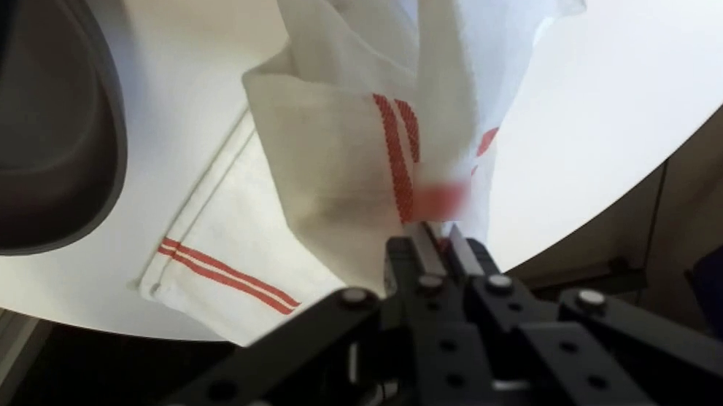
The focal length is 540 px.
depth of the pan at (31, 112): 374 millimeters.
measured depth of the point at (35, 275): 492 millimeters.
the point at (715, 42) distance to camera: 332 millimeters.
